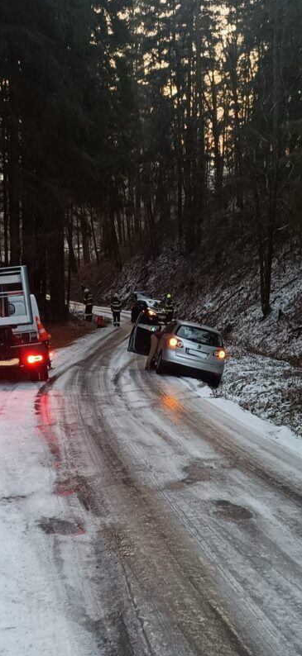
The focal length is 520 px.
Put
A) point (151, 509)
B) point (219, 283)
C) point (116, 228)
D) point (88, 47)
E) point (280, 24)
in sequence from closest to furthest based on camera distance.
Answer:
point (151, 509) → point (280, 24) → point (88, 47) → point (219, 283) → point (116, 228)

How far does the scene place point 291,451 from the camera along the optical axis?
6935mm

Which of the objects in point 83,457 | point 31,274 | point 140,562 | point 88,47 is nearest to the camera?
point 140,562

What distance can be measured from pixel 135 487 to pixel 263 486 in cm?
141

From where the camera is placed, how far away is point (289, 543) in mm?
4254

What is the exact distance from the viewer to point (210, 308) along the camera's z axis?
94.3ft

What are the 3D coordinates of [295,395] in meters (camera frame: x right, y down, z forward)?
(2.84, 1.34, 10.04)

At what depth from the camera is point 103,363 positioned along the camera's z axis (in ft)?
49.0

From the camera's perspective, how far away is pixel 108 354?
1718 centimetres

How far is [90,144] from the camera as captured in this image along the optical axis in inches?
926

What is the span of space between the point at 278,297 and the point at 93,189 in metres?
9.60

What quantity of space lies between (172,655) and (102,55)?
24.2 meters

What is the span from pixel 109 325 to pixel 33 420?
70.1ft

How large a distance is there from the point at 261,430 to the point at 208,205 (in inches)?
1180

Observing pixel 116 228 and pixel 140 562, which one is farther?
pixel 116 228

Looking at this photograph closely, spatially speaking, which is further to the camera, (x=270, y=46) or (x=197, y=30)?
(x=197, y=30)

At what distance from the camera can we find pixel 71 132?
21845mm

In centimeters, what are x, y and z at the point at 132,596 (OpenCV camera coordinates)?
(-13, 191, 350)

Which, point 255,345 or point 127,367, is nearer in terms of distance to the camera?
point 127,367

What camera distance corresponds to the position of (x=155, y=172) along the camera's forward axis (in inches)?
1611

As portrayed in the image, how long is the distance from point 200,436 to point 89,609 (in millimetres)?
4396

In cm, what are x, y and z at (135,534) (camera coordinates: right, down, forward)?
(-14, 183, 440)

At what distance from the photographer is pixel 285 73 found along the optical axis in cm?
1525
